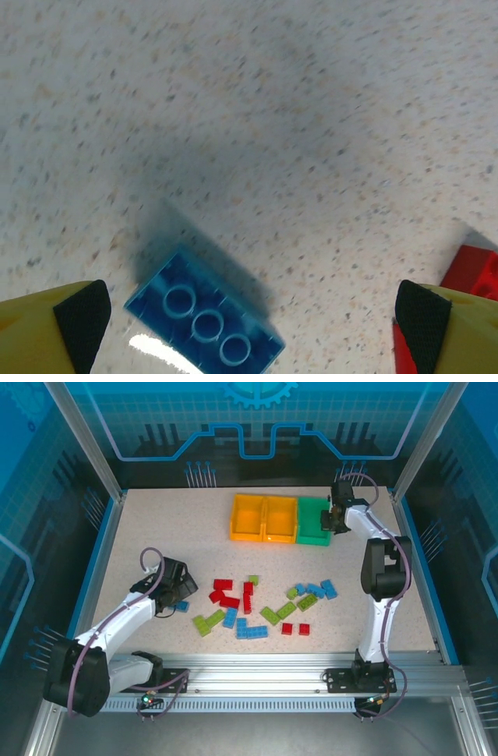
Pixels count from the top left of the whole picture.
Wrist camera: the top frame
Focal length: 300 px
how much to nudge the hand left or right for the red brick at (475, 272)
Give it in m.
0.116 metres right

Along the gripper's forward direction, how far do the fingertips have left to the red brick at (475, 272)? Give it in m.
0.054 metres

